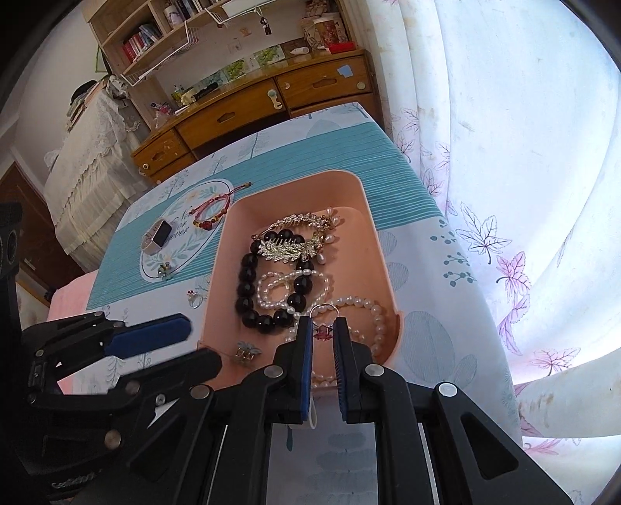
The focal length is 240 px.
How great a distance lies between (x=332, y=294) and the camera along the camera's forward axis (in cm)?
18.7

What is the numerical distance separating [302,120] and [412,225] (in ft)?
1.148

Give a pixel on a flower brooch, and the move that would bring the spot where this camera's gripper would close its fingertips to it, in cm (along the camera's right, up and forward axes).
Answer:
(165, 270), offset (-20.2, 3.2, 13.4)

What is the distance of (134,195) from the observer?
0.977 metres

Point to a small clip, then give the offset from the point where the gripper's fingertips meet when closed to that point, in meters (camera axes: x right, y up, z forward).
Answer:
[244,351], offset (-0.062, -0.030, 0.045)

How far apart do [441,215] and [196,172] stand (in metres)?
0.469

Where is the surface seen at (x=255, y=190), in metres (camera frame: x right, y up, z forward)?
(-0.091, 0.107, 0.309)

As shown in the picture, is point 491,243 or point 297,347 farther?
point 491,243

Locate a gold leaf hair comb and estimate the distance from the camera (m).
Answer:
(294, 240), 0.212 m

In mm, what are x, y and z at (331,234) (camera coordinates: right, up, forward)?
(10, 30, 213)

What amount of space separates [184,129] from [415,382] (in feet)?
3.824

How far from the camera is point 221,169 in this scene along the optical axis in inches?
15.28

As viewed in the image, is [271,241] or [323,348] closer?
[323,348]

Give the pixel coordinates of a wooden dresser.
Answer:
(248, 108)

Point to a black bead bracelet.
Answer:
(248, 279)

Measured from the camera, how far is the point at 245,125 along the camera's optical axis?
82.8 centimetres

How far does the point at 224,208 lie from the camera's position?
0.308 meters

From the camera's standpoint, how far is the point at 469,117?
19.4 centimetres

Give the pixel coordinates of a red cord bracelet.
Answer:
[212,218]

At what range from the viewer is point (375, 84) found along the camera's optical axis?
68.3cm

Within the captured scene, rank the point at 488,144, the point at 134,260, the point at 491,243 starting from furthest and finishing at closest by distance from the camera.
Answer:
1. the point at 134,260
2. the point at 491,243
3. the point at 488,144

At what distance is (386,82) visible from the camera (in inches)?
18.44

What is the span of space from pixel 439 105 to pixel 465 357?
0.429 m
